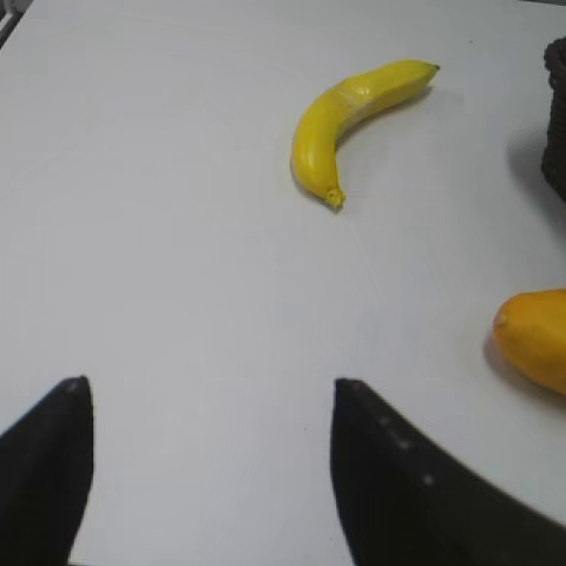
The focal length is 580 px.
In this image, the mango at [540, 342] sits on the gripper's right.
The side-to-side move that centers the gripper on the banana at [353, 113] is 12 cm right.
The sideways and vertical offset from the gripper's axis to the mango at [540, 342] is 18 cm right and 8 cm down.
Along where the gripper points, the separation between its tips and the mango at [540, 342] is 19 cm.
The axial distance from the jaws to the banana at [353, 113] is 38 cm.
